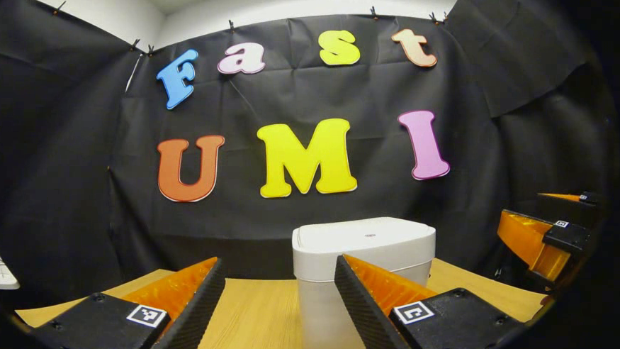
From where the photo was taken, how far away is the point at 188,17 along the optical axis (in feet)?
3.474

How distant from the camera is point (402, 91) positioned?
2.642 feet

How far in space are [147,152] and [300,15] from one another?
1080 mm

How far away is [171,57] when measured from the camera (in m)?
0.817

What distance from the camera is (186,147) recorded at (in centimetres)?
78.3

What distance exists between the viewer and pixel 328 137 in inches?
31.25

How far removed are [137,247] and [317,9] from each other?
1.669m

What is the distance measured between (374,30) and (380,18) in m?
0.136

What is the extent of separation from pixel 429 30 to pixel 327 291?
129.7 centimetres

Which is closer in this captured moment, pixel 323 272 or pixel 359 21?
pixel 323 272

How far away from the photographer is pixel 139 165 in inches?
28.52

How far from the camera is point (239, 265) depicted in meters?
0.691

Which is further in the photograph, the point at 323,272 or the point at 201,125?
the point at 201,125

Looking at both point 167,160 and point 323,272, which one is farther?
point 167,160

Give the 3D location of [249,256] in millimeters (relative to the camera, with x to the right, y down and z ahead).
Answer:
(-197, 316, 697)

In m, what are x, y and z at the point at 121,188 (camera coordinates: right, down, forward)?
(-0.749, 0.075, 0.676)

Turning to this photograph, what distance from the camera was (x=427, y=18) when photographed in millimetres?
844

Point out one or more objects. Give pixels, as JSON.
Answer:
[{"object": "wooden desktop", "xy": [256, 338]}]
